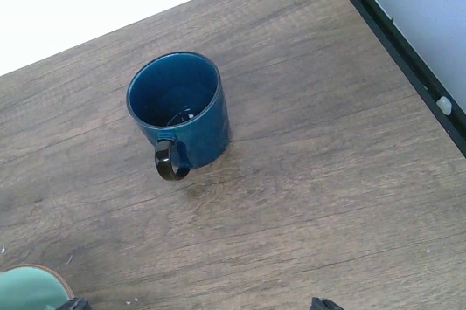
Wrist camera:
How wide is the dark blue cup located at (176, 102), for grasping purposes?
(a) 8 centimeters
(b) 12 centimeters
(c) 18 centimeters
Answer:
(a) 8 centimeters
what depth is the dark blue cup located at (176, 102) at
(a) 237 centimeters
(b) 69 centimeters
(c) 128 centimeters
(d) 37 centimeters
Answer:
(d) 37 centimeters
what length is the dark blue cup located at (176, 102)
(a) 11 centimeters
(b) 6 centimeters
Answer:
(a) 11 centimeters
